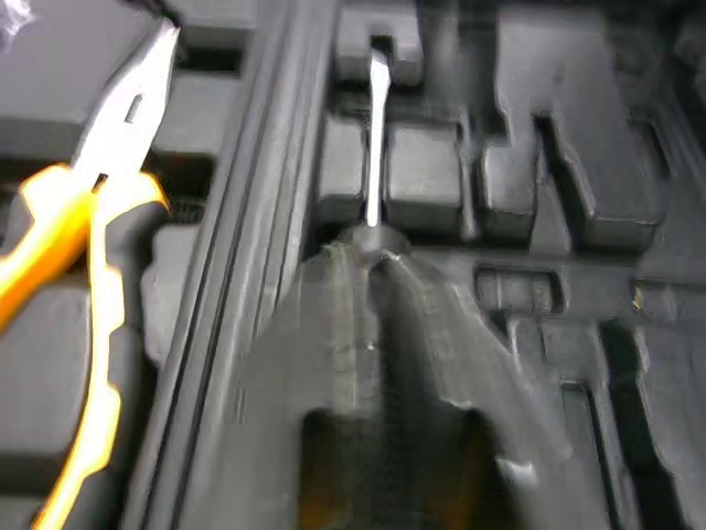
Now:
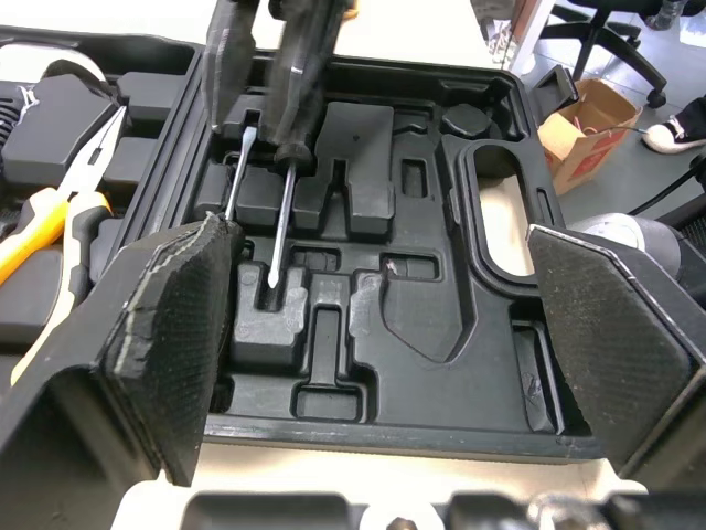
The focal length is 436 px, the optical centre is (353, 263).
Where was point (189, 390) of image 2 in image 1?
on the gripper
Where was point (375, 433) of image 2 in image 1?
out of view
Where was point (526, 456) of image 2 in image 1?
out of view
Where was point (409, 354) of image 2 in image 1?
out of view
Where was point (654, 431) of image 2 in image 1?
on the gripper
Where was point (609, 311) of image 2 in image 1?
on the gripper
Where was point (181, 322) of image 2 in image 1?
on the gripper
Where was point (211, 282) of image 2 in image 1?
on the gripper
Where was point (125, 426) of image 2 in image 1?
on the gripper
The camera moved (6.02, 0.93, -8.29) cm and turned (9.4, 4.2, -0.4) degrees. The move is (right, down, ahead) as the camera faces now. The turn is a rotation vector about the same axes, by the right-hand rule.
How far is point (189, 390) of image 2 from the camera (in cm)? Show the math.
Match in image 1: it moves with the camera, so can't triangulate
Estimated depth: about 7.1 cm
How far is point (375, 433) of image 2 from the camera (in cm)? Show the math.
Match in image 1: out of view, so can't triangulate
Estimated depth: about 14.8 cm
